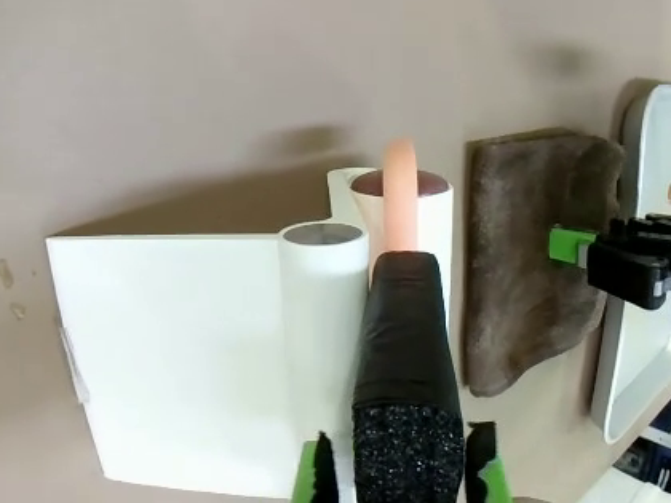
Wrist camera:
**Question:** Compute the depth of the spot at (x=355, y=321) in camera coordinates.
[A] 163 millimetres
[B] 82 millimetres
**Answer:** [A] 163 millimetres

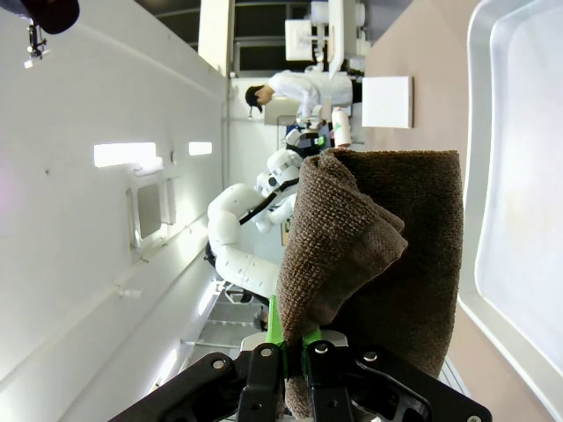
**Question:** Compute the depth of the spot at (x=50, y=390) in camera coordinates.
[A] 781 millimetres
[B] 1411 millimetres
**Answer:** [B] 1411 millimetres

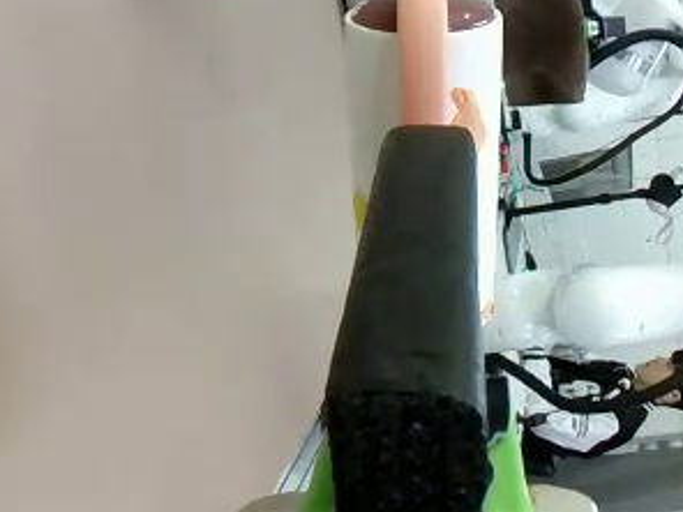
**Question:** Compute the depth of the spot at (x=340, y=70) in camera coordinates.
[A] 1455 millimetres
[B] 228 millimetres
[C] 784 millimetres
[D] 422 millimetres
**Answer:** [C] 784 millimetres

